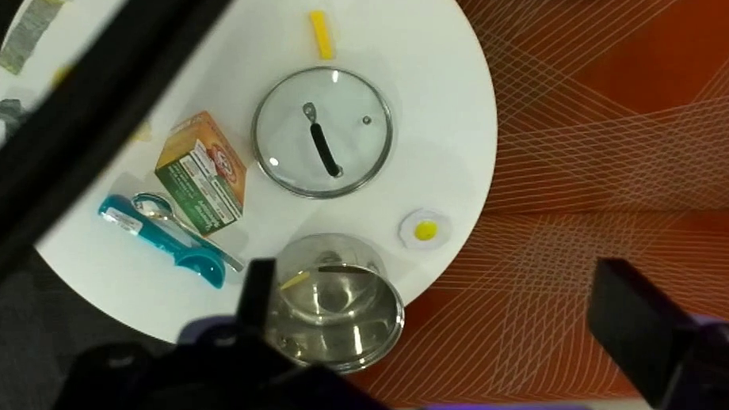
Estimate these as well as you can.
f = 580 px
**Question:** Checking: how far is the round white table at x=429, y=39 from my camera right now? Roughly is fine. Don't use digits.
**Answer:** six hundred sixty-six millimetres

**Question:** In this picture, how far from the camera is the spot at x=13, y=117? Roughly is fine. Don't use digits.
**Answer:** six hundred eighteen millimetres

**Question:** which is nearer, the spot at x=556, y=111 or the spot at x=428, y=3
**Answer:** the spot at x=428, y=3

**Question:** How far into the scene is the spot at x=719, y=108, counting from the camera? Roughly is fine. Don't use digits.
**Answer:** one thousand seventy-seven millimetres

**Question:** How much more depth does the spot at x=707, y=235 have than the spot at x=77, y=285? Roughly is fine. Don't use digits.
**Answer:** three hundred thirty-nine millimetres

